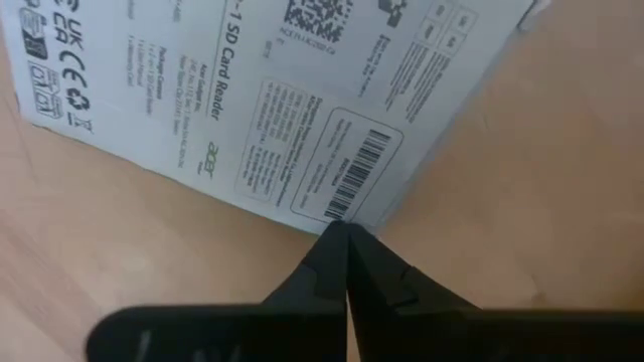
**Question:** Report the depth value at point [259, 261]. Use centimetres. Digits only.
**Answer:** 11.6

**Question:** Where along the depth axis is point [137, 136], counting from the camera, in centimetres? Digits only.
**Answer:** 9.3

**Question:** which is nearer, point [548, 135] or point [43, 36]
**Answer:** point [43, 36]

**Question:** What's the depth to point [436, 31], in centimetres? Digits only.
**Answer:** 7.2

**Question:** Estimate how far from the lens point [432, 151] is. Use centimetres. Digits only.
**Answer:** 8.7

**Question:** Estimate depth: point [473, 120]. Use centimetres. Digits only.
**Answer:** 10.2

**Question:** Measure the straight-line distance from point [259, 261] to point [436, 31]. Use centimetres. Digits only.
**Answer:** 9.0

